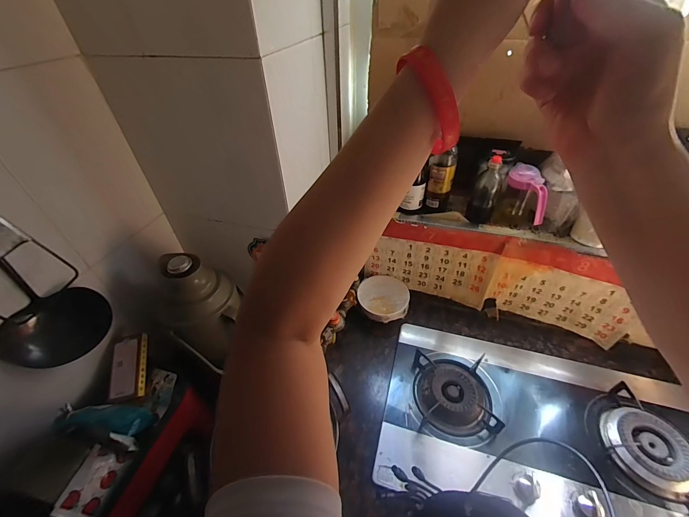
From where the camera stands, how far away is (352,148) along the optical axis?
0.216m

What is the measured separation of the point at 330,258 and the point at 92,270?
49.9cm

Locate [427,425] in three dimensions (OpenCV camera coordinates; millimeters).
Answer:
(185, 371, 666)

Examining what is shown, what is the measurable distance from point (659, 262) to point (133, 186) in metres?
0.742

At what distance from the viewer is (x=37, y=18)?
405mm

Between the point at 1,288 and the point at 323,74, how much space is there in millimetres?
605

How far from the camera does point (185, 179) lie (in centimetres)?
63.7

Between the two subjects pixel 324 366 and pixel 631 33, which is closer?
pixel 631 33

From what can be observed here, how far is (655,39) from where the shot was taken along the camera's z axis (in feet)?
0.518

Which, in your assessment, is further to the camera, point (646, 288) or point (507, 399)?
point (507, 399)

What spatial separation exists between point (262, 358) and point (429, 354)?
2.207ft

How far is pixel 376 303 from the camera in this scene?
85.0cm

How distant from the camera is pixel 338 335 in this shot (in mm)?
847

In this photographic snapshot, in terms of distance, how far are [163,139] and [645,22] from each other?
663 millimetres

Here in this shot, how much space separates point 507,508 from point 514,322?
0.540 metres

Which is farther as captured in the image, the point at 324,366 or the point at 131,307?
the point at 131,307

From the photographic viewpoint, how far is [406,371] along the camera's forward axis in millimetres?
767

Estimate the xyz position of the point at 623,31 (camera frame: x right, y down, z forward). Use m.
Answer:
(0.154, -0.125, 0.165)

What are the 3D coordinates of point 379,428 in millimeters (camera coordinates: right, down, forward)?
(77, 375, 660)

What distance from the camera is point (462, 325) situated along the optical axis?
85.6cm

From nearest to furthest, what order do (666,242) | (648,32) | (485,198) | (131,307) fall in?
(648,32) < (666,242) < (131,307) < (485,198)

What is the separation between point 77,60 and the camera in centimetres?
45.6

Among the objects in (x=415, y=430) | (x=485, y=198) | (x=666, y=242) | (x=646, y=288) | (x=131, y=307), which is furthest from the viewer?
(x=485, y=198)
